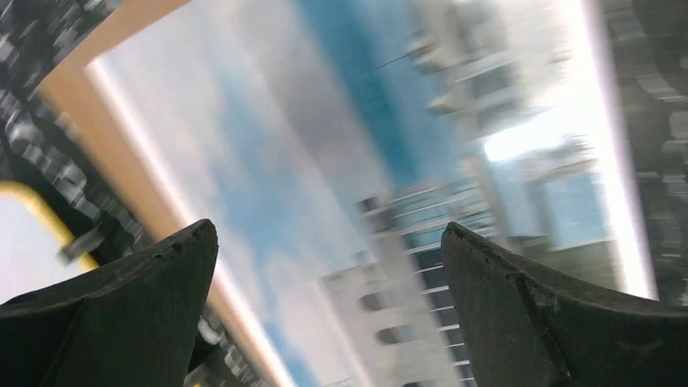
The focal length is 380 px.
1. Which direction, left or right, aligns the end effector with the pane near (x=429, y=258)?
Right.
2. With 8.3 cm more along my pointing direction, would I still be short of the pane near (x=429, y=258)? True or false?
False.
